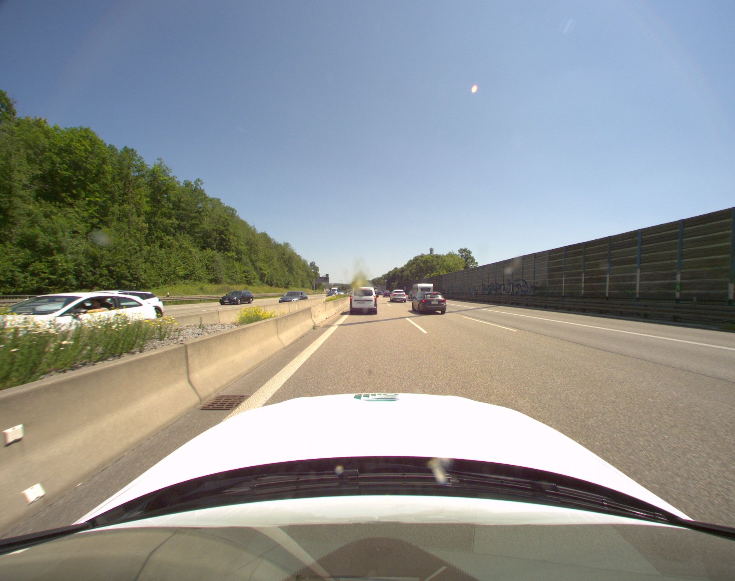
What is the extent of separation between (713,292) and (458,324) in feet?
37.9

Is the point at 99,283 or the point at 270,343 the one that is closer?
the point at 270,343

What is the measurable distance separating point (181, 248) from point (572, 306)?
51.2 m

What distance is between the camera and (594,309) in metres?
18.9

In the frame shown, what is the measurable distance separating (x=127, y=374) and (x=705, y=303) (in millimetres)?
20254

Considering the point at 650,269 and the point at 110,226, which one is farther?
the point at 110,226

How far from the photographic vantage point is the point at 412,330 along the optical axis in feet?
34.7

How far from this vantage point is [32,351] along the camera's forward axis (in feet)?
8.53

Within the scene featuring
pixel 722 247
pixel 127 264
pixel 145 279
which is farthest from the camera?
pixel 145 279

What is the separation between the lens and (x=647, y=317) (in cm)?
1401

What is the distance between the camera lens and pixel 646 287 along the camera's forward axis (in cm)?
1527

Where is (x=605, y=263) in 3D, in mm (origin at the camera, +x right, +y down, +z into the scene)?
(15275, -1615, 18052)

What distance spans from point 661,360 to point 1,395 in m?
9.78

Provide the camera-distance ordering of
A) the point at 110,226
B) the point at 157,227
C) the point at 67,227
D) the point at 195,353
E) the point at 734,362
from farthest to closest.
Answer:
the point at 157,227 > the point at 110,226 > the point at 67,227 > the point at 734,362 > the point at 195,353

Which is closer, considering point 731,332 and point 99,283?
point 731,332

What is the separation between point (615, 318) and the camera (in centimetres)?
1452

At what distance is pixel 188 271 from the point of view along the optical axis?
141 ft

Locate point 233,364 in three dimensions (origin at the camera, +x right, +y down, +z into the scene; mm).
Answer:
(-2420, 1299, 4774)

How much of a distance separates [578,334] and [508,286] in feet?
75.9

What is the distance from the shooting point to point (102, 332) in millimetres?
3650

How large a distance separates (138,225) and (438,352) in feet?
145

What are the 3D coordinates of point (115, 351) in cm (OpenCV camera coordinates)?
(-342, 83, 366)

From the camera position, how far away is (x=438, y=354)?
6543 mm
